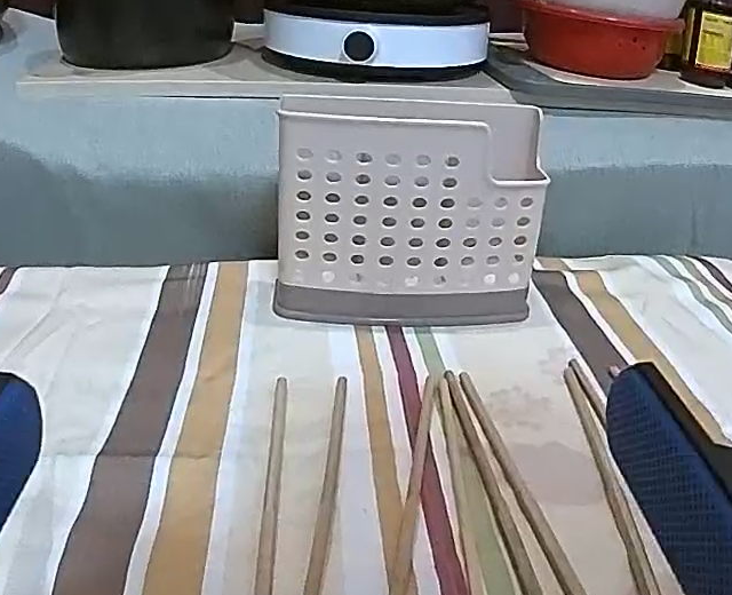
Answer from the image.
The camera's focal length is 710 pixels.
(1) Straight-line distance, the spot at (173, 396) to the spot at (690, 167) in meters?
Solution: 0.536m
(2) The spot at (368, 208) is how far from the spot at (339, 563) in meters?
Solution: 0.239m
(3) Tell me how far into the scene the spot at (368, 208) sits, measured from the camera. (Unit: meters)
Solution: 0.458m
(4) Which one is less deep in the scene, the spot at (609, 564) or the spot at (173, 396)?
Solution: the spot at (609, 564)
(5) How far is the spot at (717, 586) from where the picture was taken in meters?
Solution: 0.079m
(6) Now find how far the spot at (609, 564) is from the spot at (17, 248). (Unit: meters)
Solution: 0.570m
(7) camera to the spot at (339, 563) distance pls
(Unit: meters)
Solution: 0.298m
